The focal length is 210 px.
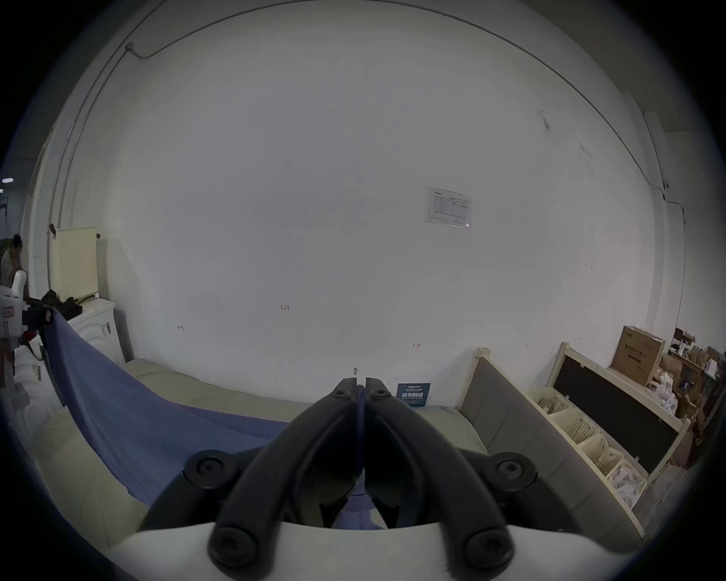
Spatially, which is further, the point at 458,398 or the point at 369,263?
the point at 458,398

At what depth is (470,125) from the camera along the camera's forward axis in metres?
0.77

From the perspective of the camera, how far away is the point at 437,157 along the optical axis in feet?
2.65

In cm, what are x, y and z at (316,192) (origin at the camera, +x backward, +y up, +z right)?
(-81.5, 40.6, -19.2)

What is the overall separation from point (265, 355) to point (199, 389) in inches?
17.20

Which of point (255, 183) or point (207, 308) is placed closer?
point (255, 183)

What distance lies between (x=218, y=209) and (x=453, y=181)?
1.07 meters

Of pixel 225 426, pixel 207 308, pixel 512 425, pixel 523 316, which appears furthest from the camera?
pixel 523 316

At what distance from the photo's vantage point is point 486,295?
94.1cm

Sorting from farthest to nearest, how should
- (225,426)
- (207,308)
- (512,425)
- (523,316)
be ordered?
(523,316) → (207,308) → (225,426) → (512,425)

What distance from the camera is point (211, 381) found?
0.93 m

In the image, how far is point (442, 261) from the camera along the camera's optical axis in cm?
89.9

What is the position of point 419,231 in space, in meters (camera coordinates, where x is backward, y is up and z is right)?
(-0.870, 0.252, 0.237)

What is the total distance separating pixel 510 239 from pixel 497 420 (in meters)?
0.84

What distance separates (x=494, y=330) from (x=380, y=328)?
0.61 metres

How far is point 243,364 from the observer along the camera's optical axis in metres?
0.93

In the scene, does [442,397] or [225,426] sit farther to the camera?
[442,397]

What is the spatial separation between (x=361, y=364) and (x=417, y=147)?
3.360ft

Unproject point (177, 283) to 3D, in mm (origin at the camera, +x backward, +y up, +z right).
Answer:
(-835, 37, -953)

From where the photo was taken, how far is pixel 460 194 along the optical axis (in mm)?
846

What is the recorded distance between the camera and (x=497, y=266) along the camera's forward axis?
36.16 inches

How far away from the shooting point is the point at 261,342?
914 mm

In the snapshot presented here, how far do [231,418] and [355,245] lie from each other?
0.93 meters
